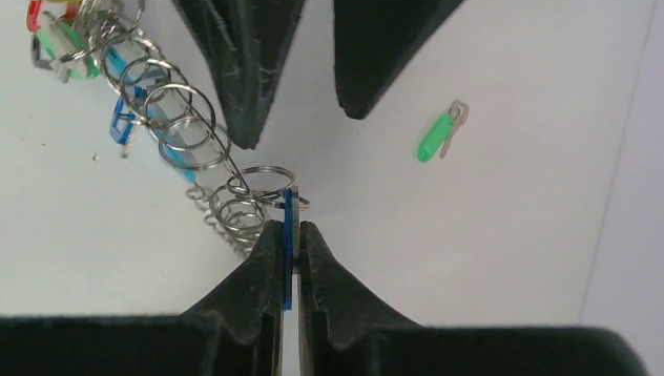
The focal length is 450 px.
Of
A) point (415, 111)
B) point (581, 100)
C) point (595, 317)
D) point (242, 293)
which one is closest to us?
point (242, 293)

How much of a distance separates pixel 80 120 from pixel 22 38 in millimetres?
49

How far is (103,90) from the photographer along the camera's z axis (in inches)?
9.60

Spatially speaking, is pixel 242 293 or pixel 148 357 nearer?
pixel 148 357

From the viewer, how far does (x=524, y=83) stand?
459 mm

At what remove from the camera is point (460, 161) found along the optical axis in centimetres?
43.7

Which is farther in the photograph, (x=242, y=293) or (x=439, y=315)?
(x=439, y=315)

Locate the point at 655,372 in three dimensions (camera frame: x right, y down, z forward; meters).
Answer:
(0.415, 0.237, 0.617)

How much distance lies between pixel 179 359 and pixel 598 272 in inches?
29.14

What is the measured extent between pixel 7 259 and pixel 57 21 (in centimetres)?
13.5

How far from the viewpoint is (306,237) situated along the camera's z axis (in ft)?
0.415

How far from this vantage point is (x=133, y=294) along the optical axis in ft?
0.946

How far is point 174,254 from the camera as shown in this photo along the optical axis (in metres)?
0.297

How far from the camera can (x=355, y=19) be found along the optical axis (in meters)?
0.144

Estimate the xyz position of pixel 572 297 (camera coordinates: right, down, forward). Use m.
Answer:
(0.331, 0.152, 0.653)

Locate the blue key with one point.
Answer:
(289,203)

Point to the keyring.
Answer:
(164, 99)

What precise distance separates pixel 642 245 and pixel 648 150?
12.2cm

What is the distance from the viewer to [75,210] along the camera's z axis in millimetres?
253
